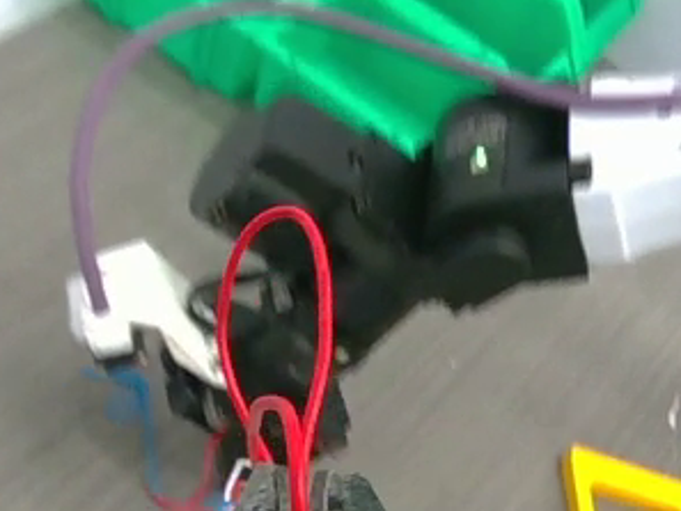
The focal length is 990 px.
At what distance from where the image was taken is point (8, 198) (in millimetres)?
672

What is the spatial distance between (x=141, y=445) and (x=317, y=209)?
23.9cm

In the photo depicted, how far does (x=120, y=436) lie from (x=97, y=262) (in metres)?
0.161

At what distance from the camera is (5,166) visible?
0.689m

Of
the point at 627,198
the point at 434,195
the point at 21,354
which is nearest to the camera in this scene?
the point at 627,198

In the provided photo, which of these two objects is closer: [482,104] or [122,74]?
[482,104]

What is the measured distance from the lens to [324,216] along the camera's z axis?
42.6cm

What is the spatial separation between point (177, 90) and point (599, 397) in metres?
0.386

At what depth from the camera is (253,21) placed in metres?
0.715

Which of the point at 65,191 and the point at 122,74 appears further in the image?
the point at 122,74

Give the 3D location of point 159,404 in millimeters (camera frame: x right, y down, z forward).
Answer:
(-112, 93, 606)

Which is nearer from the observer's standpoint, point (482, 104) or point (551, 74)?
point (482, 104)

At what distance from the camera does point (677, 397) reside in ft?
2.318

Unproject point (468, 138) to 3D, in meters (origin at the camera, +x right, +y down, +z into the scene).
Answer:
(0.053, -0.047, 0.419)

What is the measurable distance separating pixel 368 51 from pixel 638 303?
0.287 metres

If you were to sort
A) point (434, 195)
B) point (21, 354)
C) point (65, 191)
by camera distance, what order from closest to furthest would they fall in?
point (434, 195) < point (21, 354) < point (65, 191)

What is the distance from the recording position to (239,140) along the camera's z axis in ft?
1.403

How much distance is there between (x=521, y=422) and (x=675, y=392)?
129 mm

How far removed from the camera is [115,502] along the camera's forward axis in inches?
22.13

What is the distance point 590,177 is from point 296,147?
0.119 m

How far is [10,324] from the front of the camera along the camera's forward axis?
2.021 feet

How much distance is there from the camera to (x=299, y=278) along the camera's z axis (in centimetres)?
46.2

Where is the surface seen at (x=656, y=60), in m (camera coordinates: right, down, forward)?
(0.289, -0.176, 0.932)
